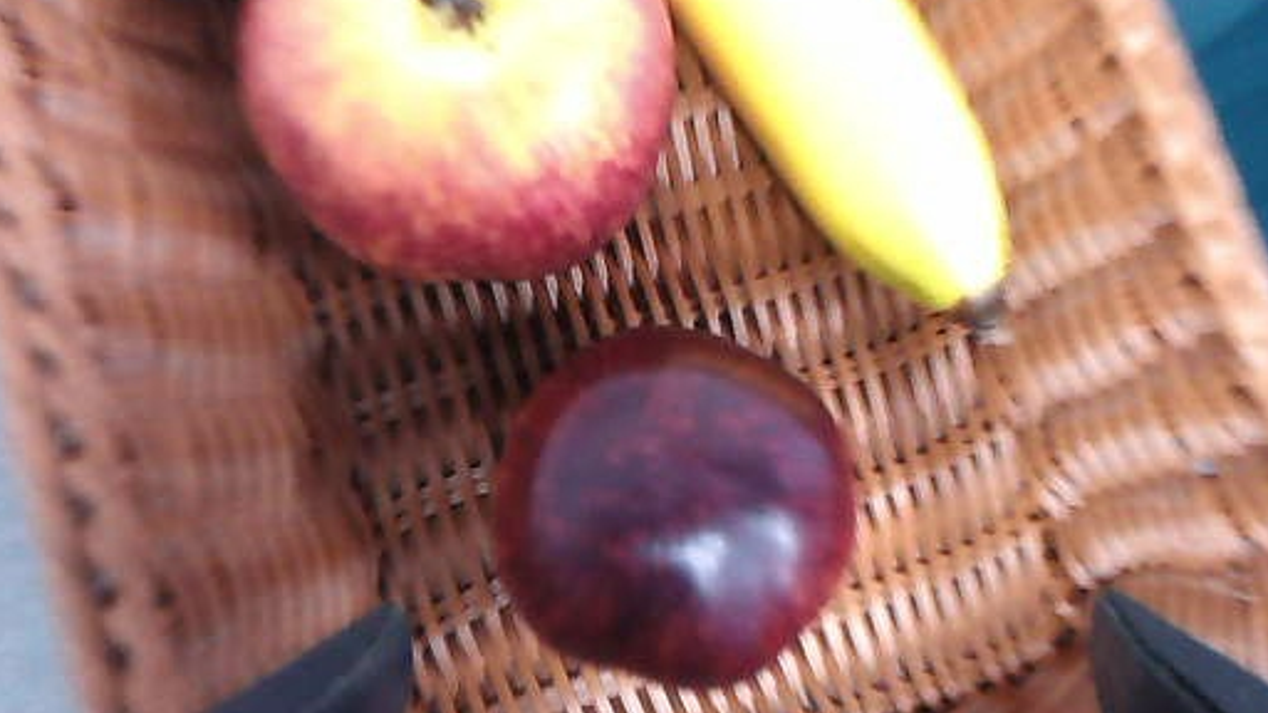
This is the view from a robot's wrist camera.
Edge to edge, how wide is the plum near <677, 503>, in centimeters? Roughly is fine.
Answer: 6 cm.
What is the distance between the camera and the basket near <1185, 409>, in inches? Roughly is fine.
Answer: 8 in.
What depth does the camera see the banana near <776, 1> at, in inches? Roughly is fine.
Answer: 8 in.
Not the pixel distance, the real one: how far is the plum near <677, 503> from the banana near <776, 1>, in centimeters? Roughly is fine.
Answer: 9 cm.
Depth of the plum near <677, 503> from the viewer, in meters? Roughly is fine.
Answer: 0.17 m.
